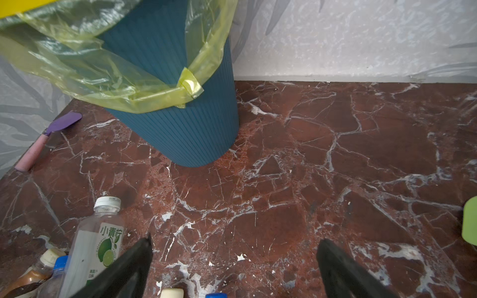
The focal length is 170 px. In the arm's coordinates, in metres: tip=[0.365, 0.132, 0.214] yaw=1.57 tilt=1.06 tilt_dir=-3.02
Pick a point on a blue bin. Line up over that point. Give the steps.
Blue bin: at (192, 133)
Where the gripper would land: (258, 259)
Offset right in the image ≈ -0.082 m
Offset up in the image ≈ 0.160 m
Image right, in the arm's axes = (cos(yaw), sin(yaw)) = (cos(1.57), sin(1.57)) = (0.001, 1.000)
Image up, in the arm's axes = (-sin(yaw), cos(yaw)) = (-1.000, 0.001)
Move = offset right × image right + offset up × image up = -0.082 × (0.001, 1.000) + 0.160 × (-1.000, 0.001) = (-0.160, -0.082) m
Target = tip + move = (0.365, 0.132) + (-0.160, -0.082) = (0.205, 0.050) m
Distance to move = √((-0.160)² + (-0.082)²) = 0.180 m
Lined up before the move (within 0.02 m)? 0.180 ≥ 0.02, so no
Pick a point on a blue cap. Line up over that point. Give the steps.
Blue cap: at (60, 263)
Where the gripper would land: (258, 259)
Offset right in the image ≈ -0.326 m
Offset up in the image ≈ -0.002 m
Image right, in the arm's axes = (cos(yaw), sin(yaw)) = (cos(1.57), sin(1.57)) = (0.001, 1.000)
Image up, in the arm's axes = (-sin(yaw), cos(yaw)) = (-1.000, 0.001)
Move = offset right × image right + offset up × image up = -0.326 × (0.001, 1.000) + (-0.002) × (-1.000, 0.001) = (0.002, -0.326) m
Target = tip + move = (0.365, 0.132) + (0.002, -0.326) = (0.367, -0.194) m
Distance to move = √(0.002² + (-0.326)²) = 0.326 m
Lined up before the move (within 0.02 m)? 0.326 ≥ 0.02, so no
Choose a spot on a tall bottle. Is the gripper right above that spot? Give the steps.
Tall bottle: at (95, 250)
Where the gripper would land: (258, 259)
Offset right in the image ≈ -0.249 m
Offset up in the image ≈ 0.013 m
Image right, in the arm's axes = (cos(yaw), sin(yaw)) = (cos(1.57), sin(1.57)) = (0.001, 1.000)
Image up, in the arm's axes = (-sin(yaw), cos(yaw)) = (-1.000, 0.001)
Move = offset right × image right + offset up × image up = -0.249 × (0.001, 1.000) + 0.013 × (-1.000, 0.001) = (-0.013, -0.249) m
Target = tip + move = (0.365, 0.132) + (-0.013, -0.249) = (0.352, -0.117) m
Distance to move = √((-0.013)² + (-0.249)²) = 0.249 m
Lined up (within 0.02 m)? 0.249 ≥ 0.02, so no
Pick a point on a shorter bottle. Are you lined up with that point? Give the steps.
Shorter bottle: at (37, 273)
Where the gripper would land: (258, 259)
Offset right in the image ≈ -0.380 m
Offset up in the image ≈ -0.016 m
Image right, in the arm's axes = (cos(yaw), sin(yaw)) = (cos(1.57), sin(1.57)) = (0.001, 1.000)
Image up, in the arm's axes = (-sin(yaw), cos(yaw)) = (-1.000, 0.001)
Move = offset right × image right + offset up × image up = -0.380 × (0.001, 1.000) + (-0.016) × (-1.000, 0.001) = (0.016, -0.380) m
Target = tip + move = (0.365, 0.132) + (0.016, -0.380) = (0.381, -0.248) m
Distance to move = √(0.016² + (-0.380)²) = 0.380 m
Lined up (within 0.02 m)? 0.380 ≥ 0.02, so no
